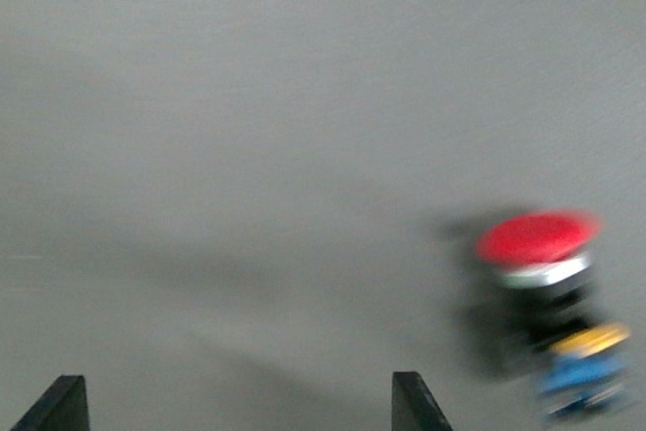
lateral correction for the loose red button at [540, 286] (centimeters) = right: 11.0
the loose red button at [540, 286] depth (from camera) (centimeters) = 19.5
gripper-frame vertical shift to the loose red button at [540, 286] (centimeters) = up: 3.1
